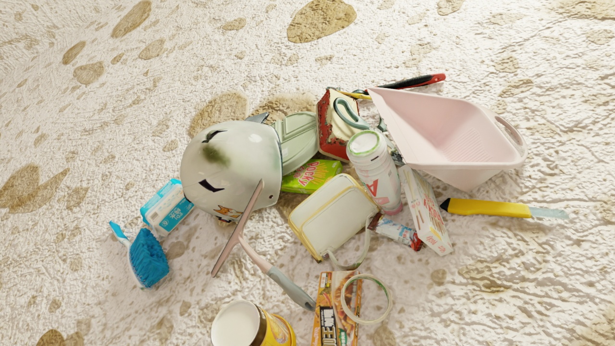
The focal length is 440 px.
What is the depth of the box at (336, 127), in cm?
99.3
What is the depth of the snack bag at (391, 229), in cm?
80.3
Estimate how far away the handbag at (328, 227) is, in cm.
85.7
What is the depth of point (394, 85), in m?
1.047
